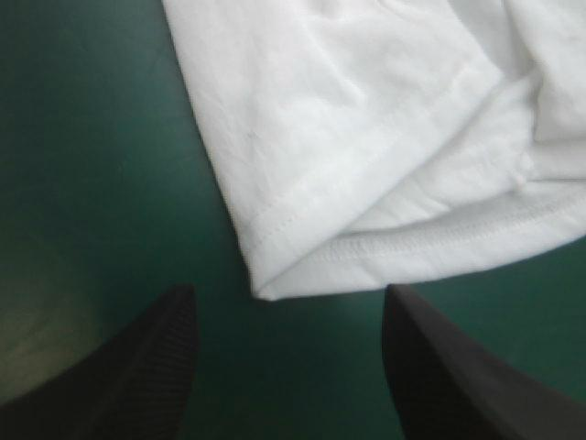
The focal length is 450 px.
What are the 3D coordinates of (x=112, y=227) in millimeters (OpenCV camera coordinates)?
(-58, 10, 149)

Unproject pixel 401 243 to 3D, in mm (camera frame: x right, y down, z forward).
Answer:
(40, 16, 162)

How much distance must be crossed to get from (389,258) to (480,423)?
0.317 ft

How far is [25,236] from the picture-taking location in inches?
5.76

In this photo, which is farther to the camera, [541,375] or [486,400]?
[541,375]

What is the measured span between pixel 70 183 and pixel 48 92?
0.03 m

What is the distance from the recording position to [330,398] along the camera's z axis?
157mm

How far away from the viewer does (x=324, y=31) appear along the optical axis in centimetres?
15.8

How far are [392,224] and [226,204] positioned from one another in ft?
0.19

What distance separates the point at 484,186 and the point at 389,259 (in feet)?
0.14

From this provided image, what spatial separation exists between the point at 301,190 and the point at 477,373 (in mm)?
83

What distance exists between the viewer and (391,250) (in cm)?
16.1

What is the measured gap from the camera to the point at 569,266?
0.17 meters

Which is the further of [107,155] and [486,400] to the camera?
[107,155]

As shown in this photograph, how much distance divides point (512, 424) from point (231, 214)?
104 millimetres

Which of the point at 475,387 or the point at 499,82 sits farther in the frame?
the point at 499,82

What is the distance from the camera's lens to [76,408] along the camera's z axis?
0.07 meters

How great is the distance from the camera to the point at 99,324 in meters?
0.15

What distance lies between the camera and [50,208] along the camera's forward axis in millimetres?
148

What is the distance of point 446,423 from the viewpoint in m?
0.08

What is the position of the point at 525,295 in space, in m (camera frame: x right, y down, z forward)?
(0.088, 0.037, 0.171)
